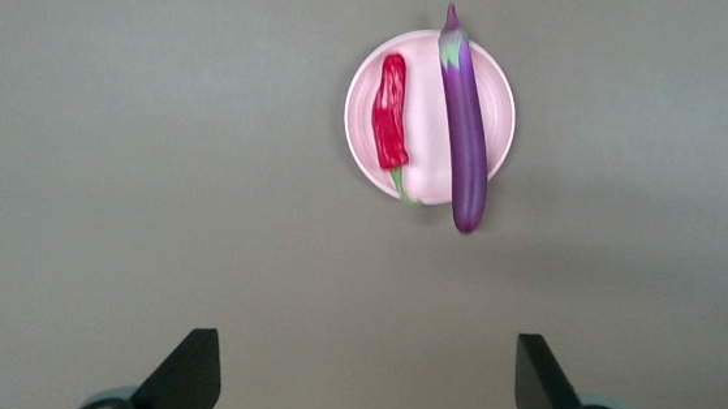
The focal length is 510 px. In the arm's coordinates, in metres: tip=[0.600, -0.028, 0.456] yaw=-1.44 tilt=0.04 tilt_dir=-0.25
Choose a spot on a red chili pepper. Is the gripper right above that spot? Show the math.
Red chili pepper: at (388, 107)
Going straight down, the gripper lands at: (387, 203)
Error right in the picture: about 0.005 m
Error up in the picture: about 0.114 m
Picture right, in the arm's axes = (cos(yaw), sin(yaw)) = (cos(-1.44), sin(-1.44)) = (0.130, -0.991)
Picture up, in the arm's axes = (-sin(yaw), cos(yaw)) = (0.991, 0.130)
Move = error right * picture right + error up * picture up = 0.005 * (0.130, -0.991) + 0.114 * (0.991, 0.130) = (0.114, 0.010) m
Target = tip + move = (0.600, -0.028) + (0.114, 0.010) = (0.714, -0.018) m
Distance to move = sqrt(0.114^2 + 0.010^2) = 0.114 m
Lined up (within 0.02 m)? 0.114 >= 0.02, so no
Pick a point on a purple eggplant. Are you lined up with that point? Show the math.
Purple eggplant: at (469, 166)
Going straight down, the gripper lands at: (387, 203)
Error right in the picture: about 0.091 m
Error up in the picture: about 0.047 m
Picture right, in the arm's axes = (cos(yaw), sin(yaw)) = (cos(-1.44), sin(-1.44)) = (0.130, -0.991)
Picture up, in the arm's axes = (-sin(yaw), cos(yaw)) = (0.991, 0.130)
Move = error right * picture right + error up * picture up = 0.091 * (0.130, -0.991) + 0.047 * (0.991, 0.130) = (0.058, -0.084) m
Target = tip + move = (0.600, -0.028) + (0.058, -0.084) = (0.658, -0.112) m
Distance to move = sqrt(0.058^2 + (-0.084)^2) = 0.102 m
Lined up (within 0.02 m)? 0.102 >= 0.02, so no
